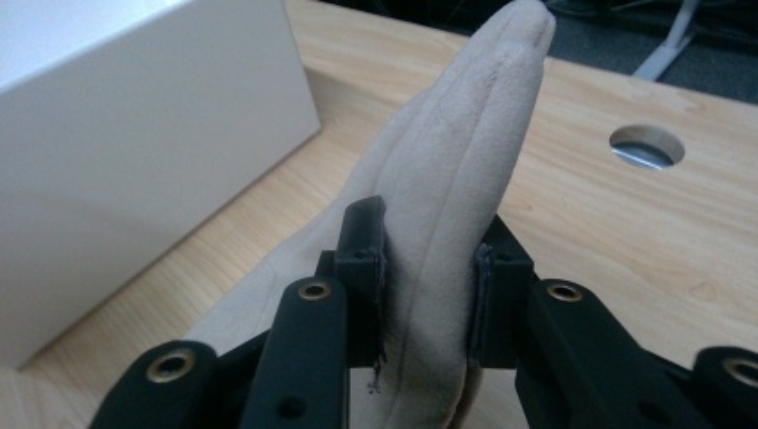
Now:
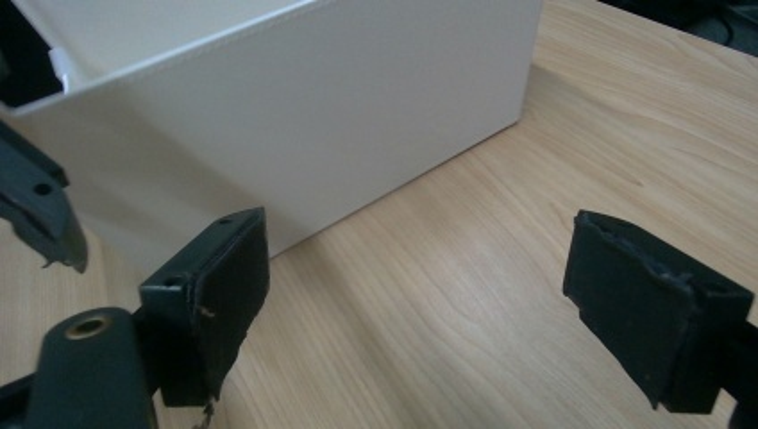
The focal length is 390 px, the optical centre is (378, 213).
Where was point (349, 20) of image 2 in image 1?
[94, 78]
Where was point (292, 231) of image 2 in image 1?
[118, 270]
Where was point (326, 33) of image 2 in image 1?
[73, 92]
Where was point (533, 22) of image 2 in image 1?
[291, 49]
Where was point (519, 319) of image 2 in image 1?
hidden
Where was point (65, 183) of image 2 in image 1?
moved
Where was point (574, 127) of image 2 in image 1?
[367, 125]
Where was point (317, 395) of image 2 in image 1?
hidden
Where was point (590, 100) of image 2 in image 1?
[380, 100]
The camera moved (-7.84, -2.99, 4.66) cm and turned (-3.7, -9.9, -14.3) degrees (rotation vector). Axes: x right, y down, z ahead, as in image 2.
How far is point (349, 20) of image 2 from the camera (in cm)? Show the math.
In image 1: (94, 78)
Lens distortion: small
With the camera's turn undone = (94, 78) rotated by (3.7, 9.9, 14.3) degrees = (220, 9)
Shift in x = 220 − 349 = -129 px
Pixels from centre = 220 − 378 = -158 px
Depth = (focal length × move right − pixels from centre × move ahead) ÷ shift = (390 × (-7.84) − (-158) × 4.66) ÷ (-129) = (-3057.6 − (-736.28)) ÷ (-129) = -2321.32 ÷ (-129) = 18.0 cm
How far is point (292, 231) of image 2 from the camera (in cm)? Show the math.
In image 1: (118, 270)
Lens distortion: small
With the camera's turn undone = (118, 270) rotated by (3.7, 9.9, 14.3) degrees = (204, 189)
Shift in x = 204 − 292 = -88 px
Pixels from centre = 204 − 378 = -174 px
Depth = (focal length × move right − pixels from centre × move ahead) ÷ shift = (390 × (-7.84) − (-174) × 4.66) ÷ (-88) = (-3057.6 − (-810.84)) ÷ (-88) = -2246.76 ÷ (-88) = 25.5 cm
